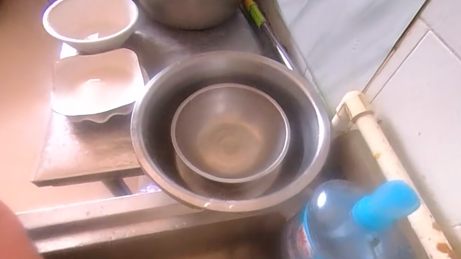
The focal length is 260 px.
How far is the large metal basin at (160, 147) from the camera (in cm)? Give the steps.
Edge pixels: (130, 131), (330, 131)
Actual size ≈ 38.7 cm
Size in the image = 330 - 130 = 200 px
Distance from the camera = focal length · actual size / size in the image = 260 · 38.7 / 200 = 50.3 cm
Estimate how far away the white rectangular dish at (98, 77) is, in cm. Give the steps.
Edge pixels: (51, 94), (143, 80)
Actual size ≈ 22.4 cm
Size in the image = √((143 - 51)² + (94 - 80)²) = 93 px
Distance from the camera = focal length · actual size / size in the image = 260 · 22.4 / 93 = 62.6 cm
